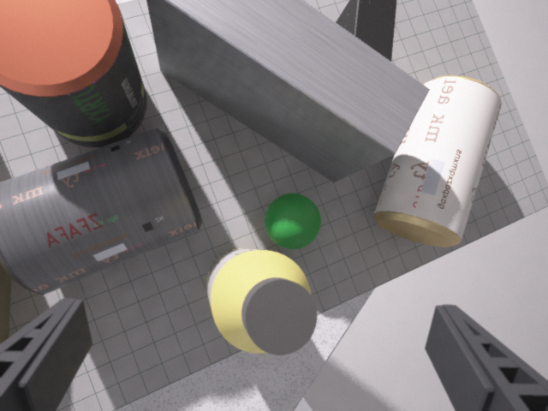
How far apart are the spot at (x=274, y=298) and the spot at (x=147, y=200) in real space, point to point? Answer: 10.8 cm
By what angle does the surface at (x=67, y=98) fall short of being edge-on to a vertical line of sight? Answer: 1 degree
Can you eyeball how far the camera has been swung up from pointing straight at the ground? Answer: 13 degrees
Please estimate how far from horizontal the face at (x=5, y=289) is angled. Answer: 90 degrees
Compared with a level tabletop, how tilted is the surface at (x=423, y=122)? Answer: 62 degrees
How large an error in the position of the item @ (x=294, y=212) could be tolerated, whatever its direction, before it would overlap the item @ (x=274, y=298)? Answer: 1.2 cm
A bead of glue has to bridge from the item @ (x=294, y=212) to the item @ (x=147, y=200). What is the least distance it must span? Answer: 4.7 cm
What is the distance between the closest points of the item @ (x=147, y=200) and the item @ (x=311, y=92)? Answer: 4.9 cm
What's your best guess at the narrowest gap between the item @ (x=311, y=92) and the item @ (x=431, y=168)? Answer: 2.4 cm
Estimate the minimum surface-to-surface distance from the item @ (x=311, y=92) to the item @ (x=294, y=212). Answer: 2.9 cm
